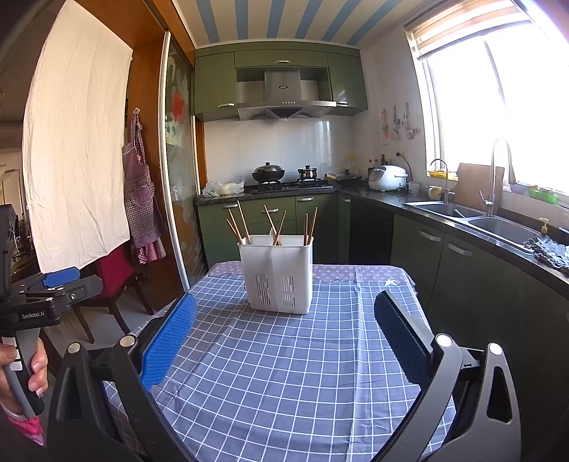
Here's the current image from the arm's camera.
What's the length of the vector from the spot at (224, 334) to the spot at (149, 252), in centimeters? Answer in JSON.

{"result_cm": 124.4}

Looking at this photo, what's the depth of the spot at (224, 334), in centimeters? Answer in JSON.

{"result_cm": 39.5}

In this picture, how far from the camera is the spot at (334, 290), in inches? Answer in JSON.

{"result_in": 20.8}

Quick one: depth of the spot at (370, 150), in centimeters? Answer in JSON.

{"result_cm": 209.6}

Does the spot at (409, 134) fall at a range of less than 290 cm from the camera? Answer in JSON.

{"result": true}

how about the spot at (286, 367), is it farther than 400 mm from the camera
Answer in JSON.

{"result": false}

